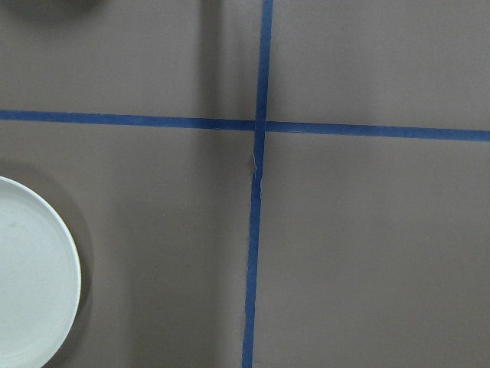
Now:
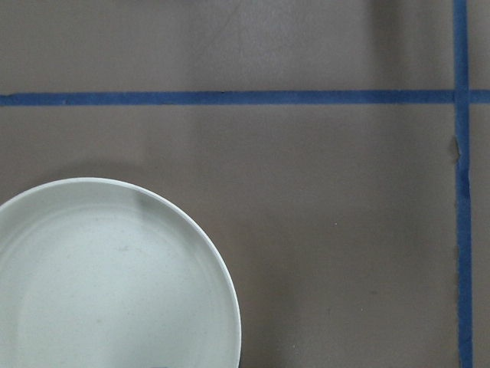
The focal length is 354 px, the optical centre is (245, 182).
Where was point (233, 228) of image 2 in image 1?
[91, 213]
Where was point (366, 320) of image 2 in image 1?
[182, 285]
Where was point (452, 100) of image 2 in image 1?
[253, 128]
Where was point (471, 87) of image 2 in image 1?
[267, 119]
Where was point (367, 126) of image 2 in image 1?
[191, 144]
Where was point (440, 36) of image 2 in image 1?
[248, 80]
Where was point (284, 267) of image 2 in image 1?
[125, 244]
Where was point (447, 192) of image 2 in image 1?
[245, 195]
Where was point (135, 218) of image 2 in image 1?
[19, 202]
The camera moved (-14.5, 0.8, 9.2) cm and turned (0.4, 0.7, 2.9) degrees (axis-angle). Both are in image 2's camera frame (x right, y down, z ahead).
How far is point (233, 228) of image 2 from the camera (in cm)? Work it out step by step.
Match in image 1: (91, 213)
Lens distortion: small
Corrected for the turn = (91, 213) rotated by (-0.4, -0.7, -2.9) degrees = (88, 224)
Shift in x = 88 - 233 = -145 px
Pixels from centre = 88 - 245 = -157 px
Depth = (focal length * move right - pixels from centre * move ahead) / shift = (354 * (-14.5) - (-157) * 9.2) / (-145) = (-5133 - (-1444.4)) / (-145) = -3688.6 / (-145) = 25.4 cm
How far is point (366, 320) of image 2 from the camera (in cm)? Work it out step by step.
Match in image 1: (182, 285)
Lens distortion: small
Corrected for the turn = (182, 285) rotated by (-0.4, -0.7, -2.9) degrees = (183, 291)
Shift in x = 183 - 366 = -183 px
Pixels from centre = 183 - 245 = -62 px
Depth = (focal length * move right - pixels from centre * move ahead) / shift = (354 * (-14.5) - (-62) * 9.2) / (-183) = (-5133 - (-570.4)) / (-183) = -4562.6 / (-183) = 24.9 cm
